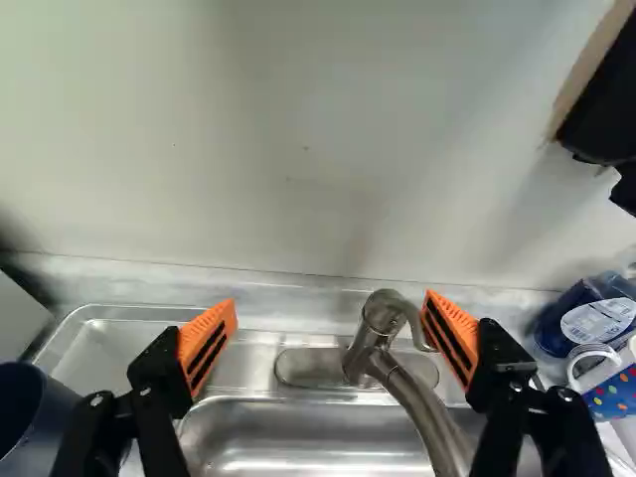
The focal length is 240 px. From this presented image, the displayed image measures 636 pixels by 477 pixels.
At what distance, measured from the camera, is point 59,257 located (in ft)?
1.16

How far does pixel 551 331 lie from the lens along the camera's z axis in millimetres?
386

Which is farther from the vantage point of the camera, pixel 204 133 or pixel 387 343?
pixel 387 343

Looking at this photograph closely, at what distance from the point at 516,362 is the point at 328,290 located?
28.3 cm

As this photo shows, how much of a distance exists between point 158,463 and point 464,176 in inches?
12.59

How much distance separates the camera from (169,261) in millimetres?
365

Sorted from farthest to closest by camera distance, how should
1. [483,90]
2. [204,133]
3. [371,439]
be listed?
[371,439] → [204,133] → [483,90]

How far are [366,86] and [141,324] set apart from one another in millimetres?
474

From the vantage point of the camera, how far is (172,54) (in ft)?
0.63

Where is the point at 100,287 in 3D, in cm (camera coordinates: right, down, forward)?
(-35.5, 6.3, 36.7)

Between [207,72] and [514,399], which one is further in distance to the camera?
[207,72]

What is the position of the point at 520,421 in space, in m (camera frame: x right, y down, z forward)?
(0.075, 0.068, 0.090)

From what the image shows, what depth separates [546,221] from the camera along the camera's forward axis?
307mm

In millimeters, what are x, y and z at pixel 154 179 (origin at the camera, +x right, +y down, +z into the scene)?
(-198, -78, 270)

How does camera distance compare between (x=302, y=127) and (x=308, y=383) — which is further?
(x=308, y=383)

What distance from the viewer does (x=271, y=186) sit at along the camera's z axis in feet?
0.90

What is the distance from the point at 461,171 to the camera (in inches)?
10.24

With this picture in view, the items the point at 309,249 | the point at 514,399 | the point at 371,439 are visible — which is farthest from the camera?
the point at 371,439

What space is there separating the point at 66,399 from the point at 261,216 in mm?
252

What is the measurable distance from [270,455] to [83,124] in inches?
22.04

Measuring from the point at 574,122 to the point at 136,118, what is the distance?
0.42 m

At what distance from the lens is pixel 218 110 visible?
0.22 metres

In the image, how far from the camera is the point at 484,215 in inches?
11.83
